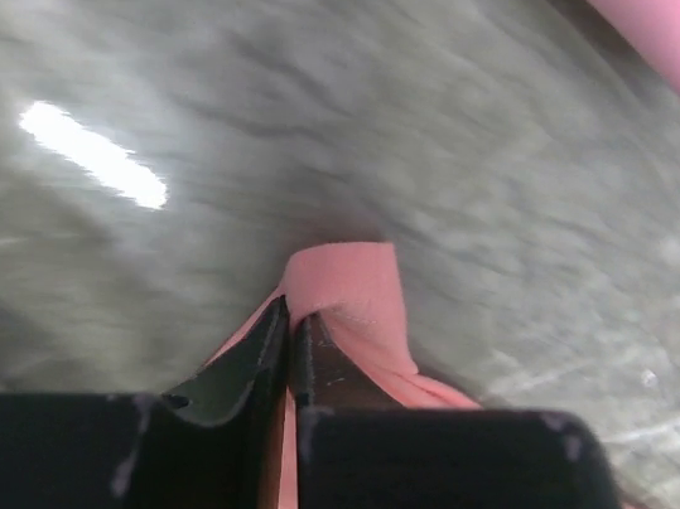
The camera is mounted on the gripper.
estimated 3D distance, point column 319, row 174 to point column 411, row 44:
1.7 in
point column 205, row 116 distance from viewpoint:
5.1 in
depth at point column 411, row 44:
5.2 in
